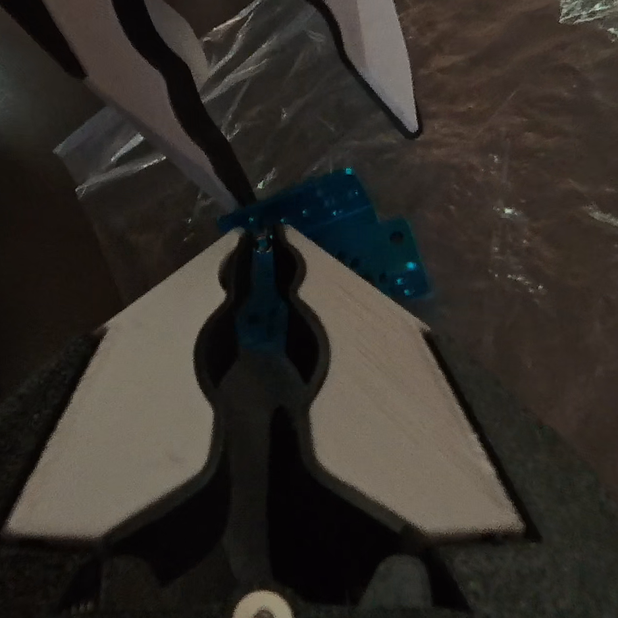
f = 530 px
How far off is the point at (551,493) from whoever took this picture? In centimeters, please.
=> Close to 7.2 centimeters.
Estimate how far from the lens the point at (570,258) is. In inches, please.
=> Approximately 5.5 inches.
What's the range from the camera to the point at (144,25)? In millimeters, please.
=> That's 143 millimeters.
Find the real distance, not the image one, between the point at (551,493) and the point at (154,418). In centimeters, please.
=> ~5.5 centimeters
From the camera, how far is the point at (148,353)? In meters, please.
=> The depth is 0.089 meters.
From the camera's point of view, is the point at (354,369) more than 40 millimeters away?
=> Yep
